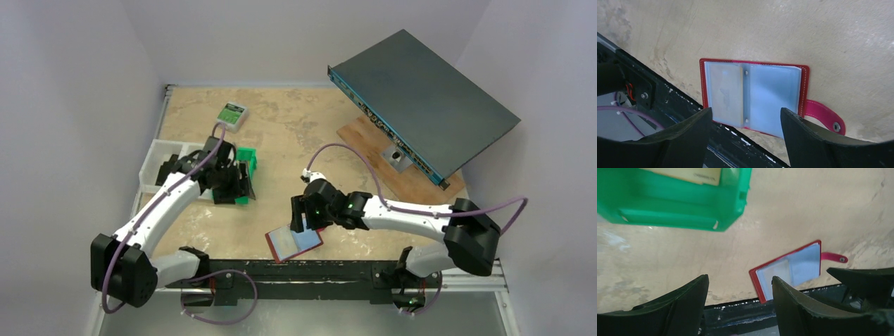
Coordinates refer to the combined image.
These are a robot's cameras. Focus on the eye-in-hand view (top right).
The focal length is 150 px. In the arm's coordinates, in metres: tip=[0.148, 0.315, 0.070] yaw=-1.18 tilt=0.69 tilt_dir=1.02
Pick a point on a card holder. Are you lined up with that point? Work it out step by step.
Card holder: pixel (772, 91)
Going straight down, the gripper lands at: (765, 96)
Offset right in the picture ~ 0.008 m
Offset up in the picture ~ 0.008 m
Picture right, in the arm's axes = (cos(yaw), sin(yaw)) = (cos(-1.18), sin(-1.18)) = (0.381, -0.925)
Picture up, in the arm's axes = (-sin(yaw), cos(yaw)) = (0.925, 0.381)
Move = offset right * picture right + offset up * picture up = 0.008 * (0.381, -0.925) + 0.008 * (0.925, 0.381) = (0.010, -0.004) m
New position = tip + move = (0.148, 0.315) + (0.010, -0.004) = (0.158, 0.311) m
Distance to move = sqrt(0.010**2 + (-0.004)**2) = 0.011 m
Lined up (within 0.02 m)? 0.011 < 0.02, so yes
